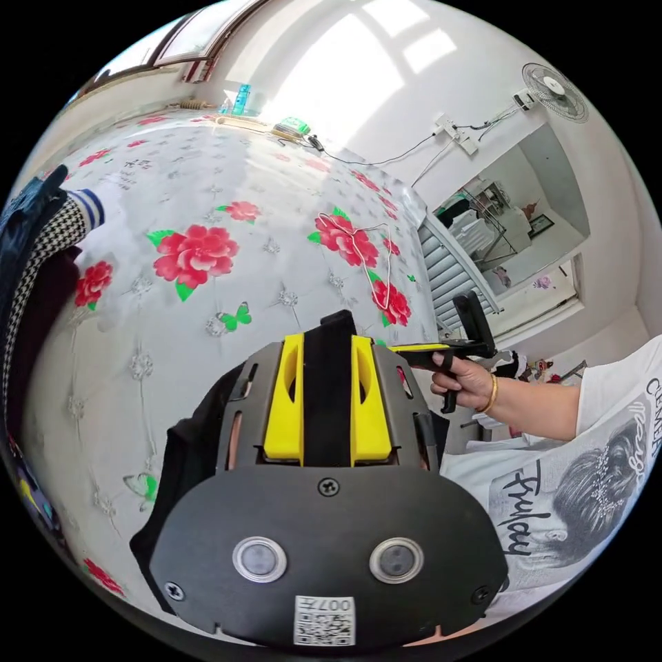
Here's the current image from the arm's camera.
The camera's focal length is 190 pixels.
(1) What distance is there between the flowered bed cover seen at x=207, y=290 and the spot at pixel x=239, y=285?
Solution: 5.1 cm
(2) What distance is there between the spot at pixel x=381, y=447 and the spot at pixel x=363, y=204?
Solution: 83.2 cm
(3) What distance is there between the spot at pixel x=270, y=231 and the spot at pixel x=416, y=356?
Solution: 35.9 cm
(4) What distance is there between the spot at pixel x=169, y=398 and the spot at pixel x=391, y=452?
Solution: 23.8 cm
